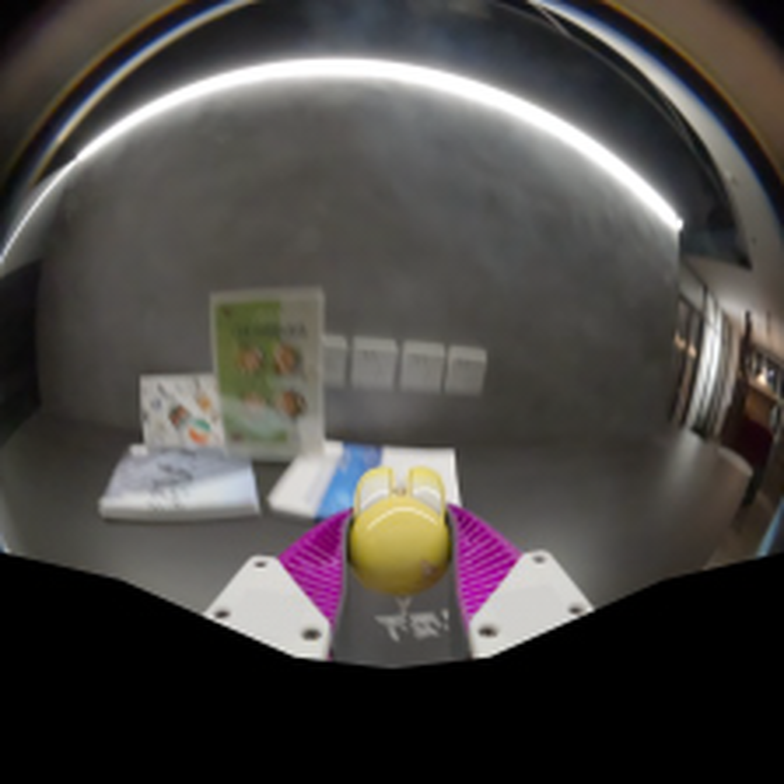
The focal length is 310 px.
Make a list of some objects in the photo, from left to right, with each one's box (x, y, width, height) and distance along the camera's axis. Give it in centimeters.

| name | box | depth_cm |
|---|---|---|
| white book | [98, 444, 161, 78] | 37.9 |
| white patterned card | [140, 374, 84, 74] | 53.1 |
| blue and white booklet | [270, 441, 192, 81] | 48.3 |
| white wall socket | [322, 336, 28, 52] | 59.9 |
| white wall socket | [350, 336, 49, 52] | 62.3 |
| white wall socket | [399, 340, 45, 52] | 64.4 |
| white wall socket | [444, 346, 42, 50] | 66.2 |

